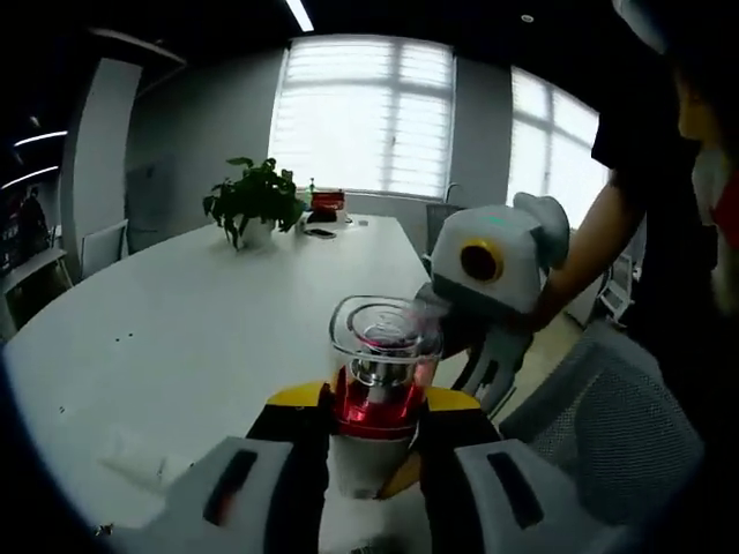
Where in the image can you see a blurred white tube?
(133, 468)

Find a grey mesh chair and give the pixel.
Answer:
(612, 438)

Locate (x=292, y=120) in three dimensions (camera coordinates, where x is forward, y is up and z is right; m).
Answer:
(1.954, 1.537, -0.816)

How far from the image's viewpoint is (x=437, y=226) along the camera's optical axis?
5.161 feet

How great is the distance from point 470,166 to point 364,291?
6.928 ft

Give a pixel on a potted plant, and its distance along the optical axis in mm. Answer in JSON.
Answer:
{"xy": [248, 202], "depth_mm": 698}

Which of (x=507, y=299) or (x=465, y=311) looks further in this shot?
(x=465, y=311)

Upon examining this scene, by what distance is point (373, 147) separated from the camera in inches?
82.08

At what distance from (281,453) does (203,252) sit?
0.91 meters

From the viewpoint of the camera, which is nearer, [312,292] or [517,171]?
[312,292]

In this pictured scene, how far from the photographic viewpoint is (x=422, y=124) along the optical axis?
2003 millimetres

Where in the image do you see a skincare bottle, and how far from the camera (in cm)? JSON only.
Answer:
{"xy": [375, 392], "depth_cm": 8.8}

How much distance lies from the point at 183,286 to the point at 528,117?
3.15 m

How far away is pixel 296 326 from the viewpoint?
0.40 meters

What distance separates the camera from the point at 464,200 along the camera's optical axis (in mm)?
2195

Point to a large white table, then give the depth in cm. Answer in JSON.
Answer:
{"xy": [173, 335], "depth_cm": 30.7}

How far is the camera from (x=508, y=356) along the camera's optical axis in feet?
0.42

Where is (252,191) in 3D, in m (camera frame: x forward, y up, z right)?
(0.703, 0.283, -0.409)

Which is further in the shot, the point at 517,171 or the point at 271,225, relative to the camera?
the point at 517,171

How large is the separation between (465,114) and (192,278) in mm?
2522

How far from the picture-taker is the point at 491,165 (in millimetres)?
2074

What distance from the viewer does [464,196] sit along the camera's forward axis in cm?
218.3
